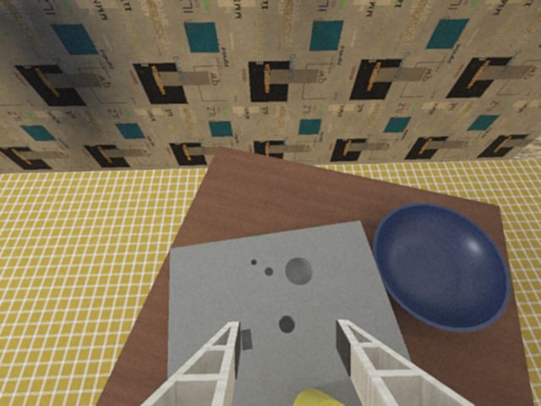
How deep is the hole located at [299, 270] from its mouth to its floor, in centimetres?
~0.9 centimeters
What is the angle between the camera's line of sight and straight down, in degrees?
~30 deg
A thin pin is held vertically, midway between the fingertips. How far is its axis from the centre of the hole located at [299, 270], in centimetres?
~5.5 centimeters
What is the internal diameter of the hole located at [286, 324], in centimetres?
~1.2 centimeters
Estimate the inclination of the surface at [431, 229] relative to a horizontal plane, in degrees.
~40 deg
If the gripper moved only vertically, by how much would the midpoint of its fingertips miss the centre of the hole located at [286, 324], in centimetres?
~1.4 centimeters
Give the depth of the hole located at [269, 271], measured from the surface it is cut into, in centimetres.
~0.5 centimeters
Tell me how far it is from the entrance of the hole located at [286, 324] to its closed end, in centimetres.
~1.1 centimeters
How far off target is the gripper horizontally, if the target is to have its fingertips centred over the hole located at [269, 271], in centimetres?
~5.3 centimeters
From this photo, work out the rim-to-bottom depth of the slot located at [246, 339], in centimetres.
~0.6 centimeters
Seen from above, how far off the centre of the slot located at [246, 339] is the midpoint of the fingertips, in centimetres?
~2.5 centimeters
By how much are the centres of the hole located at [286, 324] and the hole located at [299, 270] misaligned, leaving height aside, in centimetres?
~4.1 centimeters
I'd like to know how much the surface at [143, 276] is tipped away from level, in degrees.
~0 deg
